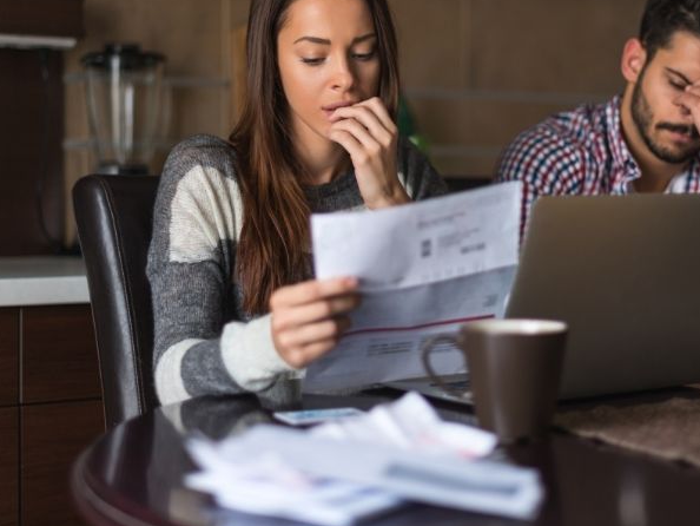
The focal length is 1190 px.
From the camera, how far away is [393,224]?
959 millimetres

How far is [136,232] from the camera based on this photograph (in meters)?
1.57

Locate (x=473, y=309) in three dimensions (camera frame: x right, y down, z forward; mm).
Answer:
(115, 43, 1109)

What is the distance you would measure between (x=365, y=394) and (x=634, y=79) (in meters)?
1.25

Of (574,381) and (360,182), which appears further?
(360,182)

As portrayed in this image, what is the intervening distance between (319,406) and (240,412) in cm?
7

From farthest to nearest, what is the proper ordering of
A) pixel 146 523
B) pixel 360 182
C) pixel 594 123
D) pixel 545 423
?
pixel 594 123, pixel 360 182, pixel 545 423, pixel 146 523

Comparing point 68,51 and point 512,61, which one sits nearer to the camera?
point 68,51

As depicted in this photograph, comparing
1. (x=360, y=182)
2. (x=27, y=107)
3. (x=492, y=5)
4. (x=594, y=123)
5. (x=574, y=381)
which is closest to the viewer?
(x=574, y=381)

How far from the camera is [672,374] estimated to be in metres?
1.25

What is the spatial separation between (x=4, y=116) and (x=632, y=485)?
2127 mm

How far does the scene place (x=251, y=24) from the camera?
1.65 m

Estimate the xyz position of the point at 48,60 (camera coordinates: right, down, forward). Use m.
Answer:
(-0.68, -0.46, 2.70)

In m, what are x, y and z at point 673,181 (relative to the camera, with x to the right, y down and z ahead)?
(0.62, -0.16, 2.26)

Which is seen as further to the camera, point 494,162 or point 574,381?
point 494,162

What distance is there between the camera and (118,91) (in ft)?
8.82

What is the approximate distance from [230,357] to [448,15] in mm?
2204

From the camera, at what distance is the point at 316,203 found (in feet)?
5.46

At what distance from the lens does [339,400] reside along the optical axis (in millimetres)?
1166

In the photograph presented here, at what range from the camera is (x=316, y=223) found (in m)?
0.92

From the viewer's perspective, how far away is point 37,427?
7.20 ft

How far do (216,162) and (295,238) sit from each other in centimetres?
15

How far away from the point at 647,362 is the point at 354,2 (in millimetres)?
644
